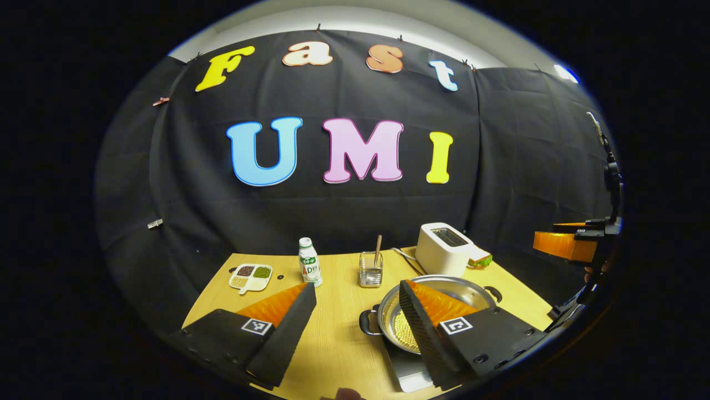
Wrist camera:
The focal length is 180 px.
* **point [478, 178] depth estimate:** 95.1 cm
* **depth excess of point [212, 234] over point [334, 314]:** 26.5 cm
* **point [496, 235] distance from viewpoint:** 89.9 cm
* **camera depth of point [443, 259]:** 49.1 cm
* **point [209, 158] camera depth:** 59.0 cm
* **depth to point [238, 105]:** 56.0 cm
